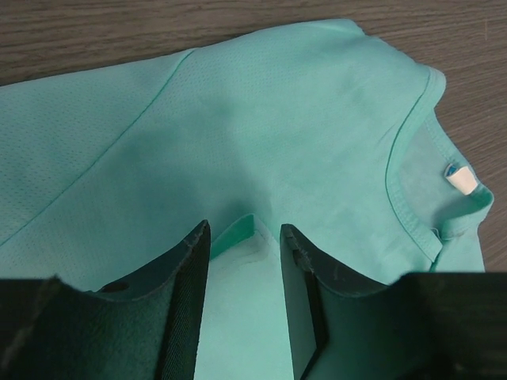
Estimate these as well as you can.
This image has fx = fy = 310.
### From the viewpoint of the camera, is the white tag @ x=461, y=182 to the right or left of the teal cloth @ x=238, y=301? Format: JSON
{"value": "right"}

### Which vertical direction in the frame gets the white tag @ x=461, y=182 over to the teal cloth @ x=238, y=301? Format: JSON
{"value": "down"}

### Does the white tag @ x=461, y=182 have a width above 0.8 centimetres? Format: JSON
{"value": true}

